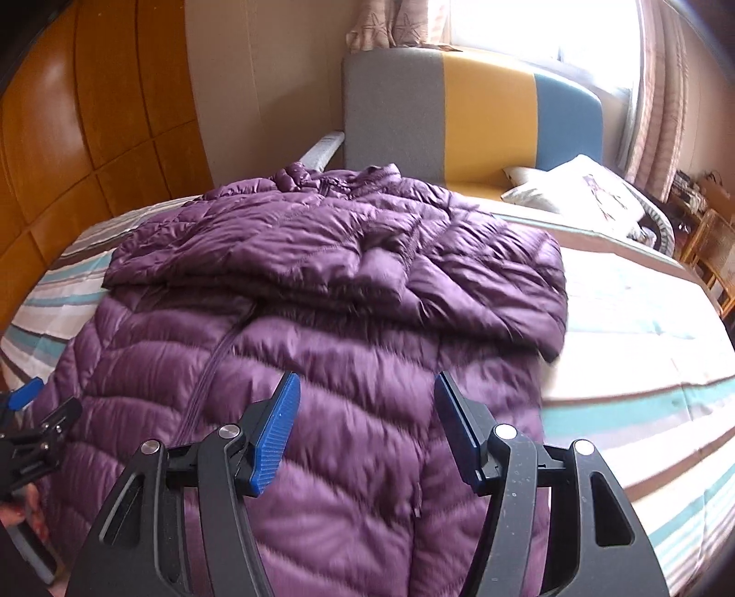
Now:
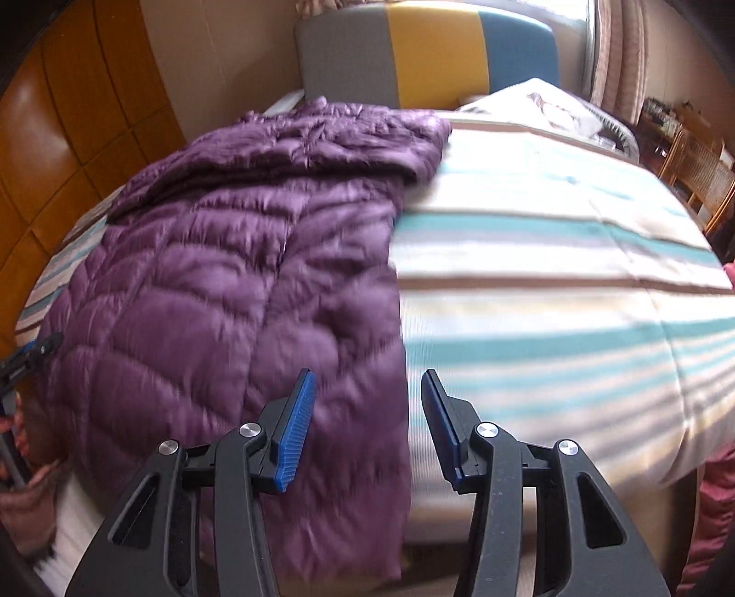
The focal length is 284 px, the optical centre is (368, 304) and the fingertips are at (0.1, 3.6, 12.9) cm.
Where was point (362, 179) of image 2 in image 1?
[499, 358]
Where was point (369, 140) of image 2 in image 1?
[501, 286]
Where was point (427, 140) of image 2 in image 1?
[556, 288]
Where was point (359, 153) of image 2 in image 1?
[489, 306]
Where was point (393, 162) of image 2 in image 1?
[539, 338]
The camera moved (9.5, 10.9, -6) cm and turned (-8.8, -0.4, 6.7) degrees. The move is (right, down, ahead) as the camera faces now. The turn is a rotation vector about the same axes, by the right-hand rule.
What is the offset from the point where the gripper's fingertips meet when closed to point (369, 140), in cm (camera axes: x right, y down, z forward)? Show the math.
Match in image 1: (501, 286)
Lens distortion: large, but it mostly cancels out here
Without the rotation = (501, 286) rotated by (8.8, 0.4, -6.7) degrees = (501, 225)
Disparity in x = 501 - 369 = 132 px
Pixels from centre = 501 - 368 = 133 px
Depth = (focal length * move right - pixels from centre * move ahead) / disparity = (284 * 9.5 - 133 * (-6)) / 132 = (2698 - (-798)) / 132 = 3496 / 132 = 26.5 cm
Right of the camera ~ 0.1 cm
Down from the camera ~ -17.4 cm
From the fingertips = (right, down, depth) - fingertips = (0.1, -17.4, 26.5) - (0.1, 3.6, 12.9) = (0.0, -21.0, 13.6) cm
Between the fingers? no
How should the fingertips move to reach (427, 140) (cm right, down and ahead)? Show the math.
Match in image 1: (556, 288)
Lens distortion: too large to triangulate
Estimated depth ~ 25.9 cm
Right of the camera ~ 6.2 cm
Down from the camera ~ -17.4 cm
From the fingertips = (right, down, depth) - fingertips = (6.2, -17.4, 25.9) - (0.1, 3.6, 12.9) = (6.1, -21.0, 13.0) cm
Between the fingers? no
